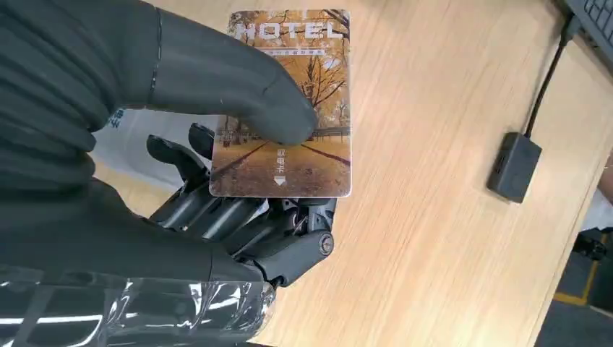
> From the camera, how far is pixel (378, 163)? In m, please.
Close to 0.279 m.
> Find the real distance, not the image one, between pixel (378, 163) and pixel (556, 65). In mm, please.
approx 257 mm
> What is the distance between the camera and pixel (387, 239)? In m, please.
It's 0.292 m away.
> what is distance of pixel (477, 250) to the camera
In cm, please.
The depth is 33.9 cm.
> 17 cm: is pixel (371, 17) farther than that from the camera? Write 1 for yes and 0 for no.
1
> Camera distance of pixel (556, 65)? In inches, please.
Maybe 13.8 in.
